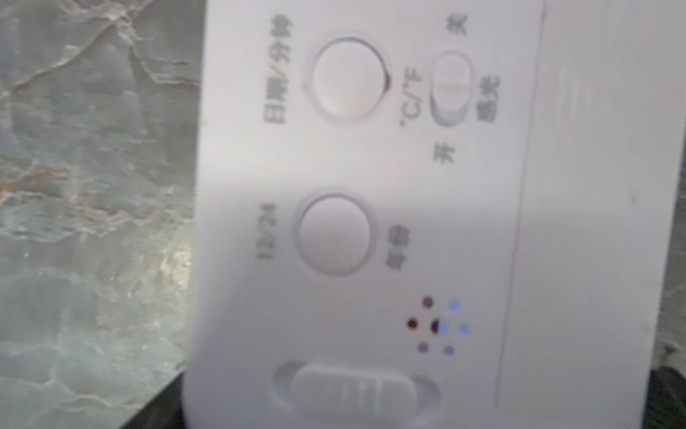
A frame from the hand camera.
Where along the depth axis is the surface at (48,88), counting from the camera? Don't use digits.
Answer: Thirteen centimetres
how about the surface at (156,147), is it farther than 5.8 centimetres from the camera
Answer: Yes
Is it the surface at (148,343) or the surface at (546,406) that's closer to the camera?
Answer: The surface at (546,406)
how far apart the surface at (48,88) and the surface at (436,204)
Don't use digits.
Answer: Eleven centimetres
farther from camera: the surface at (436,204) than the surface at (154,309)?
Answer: No
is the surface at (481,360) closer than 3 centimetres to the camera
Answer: No
